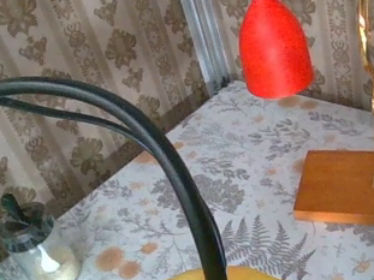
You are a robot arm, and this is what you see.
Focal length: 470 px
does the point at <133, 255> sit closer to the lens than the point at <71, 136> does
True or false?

true

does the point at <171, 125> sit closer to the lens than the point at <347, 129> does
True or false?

false

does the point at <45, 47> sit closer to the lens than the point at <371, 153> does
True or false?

false

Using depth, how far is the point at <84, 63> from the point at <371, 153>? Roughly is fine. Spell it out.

four hundred seventy-three millimetres

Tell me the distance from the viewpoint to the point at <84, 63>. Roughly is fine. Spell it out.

seven hundred eighty-eight millimetres

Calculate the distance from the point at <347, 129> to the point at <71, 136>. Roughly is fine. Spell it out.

four hundred fifty-five millimetres

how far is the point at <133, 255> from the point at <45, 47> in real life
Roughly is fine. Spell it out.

three hundred forty-six millimetres

